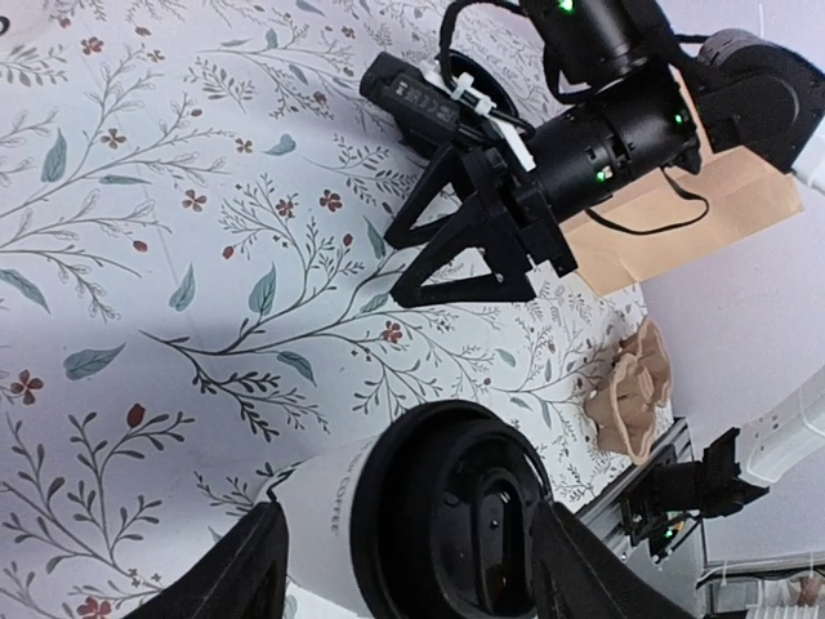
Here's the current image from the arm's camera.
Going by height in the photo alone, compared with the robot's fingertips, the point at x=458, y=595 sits lower.
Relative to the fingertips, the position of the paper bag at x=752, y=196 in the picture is higher.
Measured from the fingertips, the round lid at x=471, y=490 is 3 cm away.
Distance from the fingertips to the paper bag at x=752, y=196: 44 cm.
